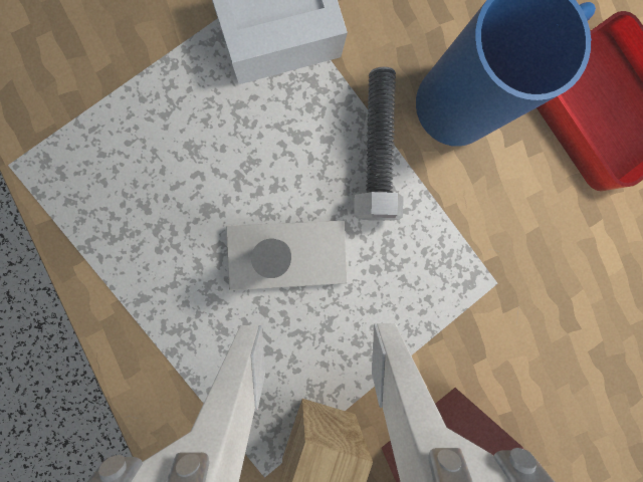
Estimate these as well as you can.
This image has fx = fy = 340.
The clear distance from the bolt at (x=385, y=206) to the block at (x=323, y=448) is 6 in.
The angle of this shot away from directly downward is 5 degrees.
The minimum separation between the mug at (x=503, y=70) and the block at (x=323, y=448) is 9 in.
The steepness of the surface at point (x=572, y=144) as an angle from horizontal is 90 degrees.
